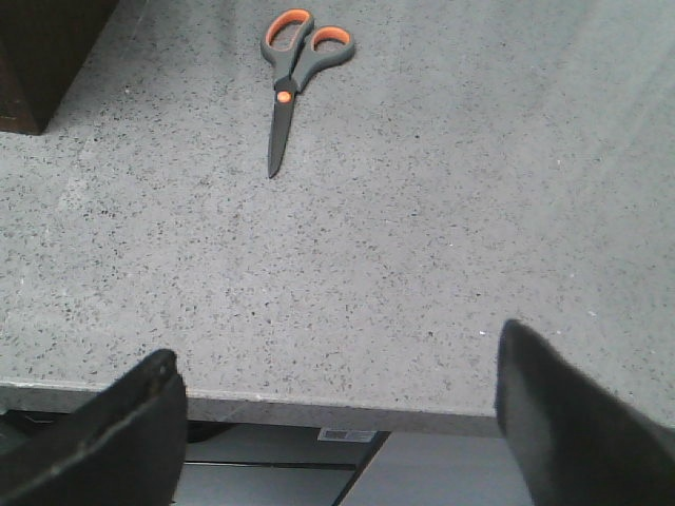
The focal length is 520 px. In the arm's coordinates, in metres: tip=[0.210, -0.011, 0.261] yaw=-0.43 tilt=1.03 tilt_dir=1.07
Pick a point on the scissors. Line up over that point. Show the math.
Scissors: pixel (296, 62)
Where the gripper would land: below the image
Error right in the image ≈ -0.019 m
Error up in the image ≈ 0.342 m
Image right, in the arm's axes = (cos(yaw), sin(yaw)) = (cos(-0.43), sin(-0.43)) = (0.909, -0.417)
Image up, in the arm's axes = (-sin(yaw), cos(yaw)) = (0.417, 0.909)
Move = error right * image right + error up * image up = -0.019 * (0.909, -0.417) + 0.342 * (0.417, 0.909) = (0.125, 0.319) m
Goal = tip + move = (0.210, -0.011) + (0.125, 0.319) = (0.335, 0.308) m
Distance to move = sqrt(0.125^2 + 0.319^2) = 0.343 m
Already lined up (within 0.02 m)? 0.343 >= 0.02, so no
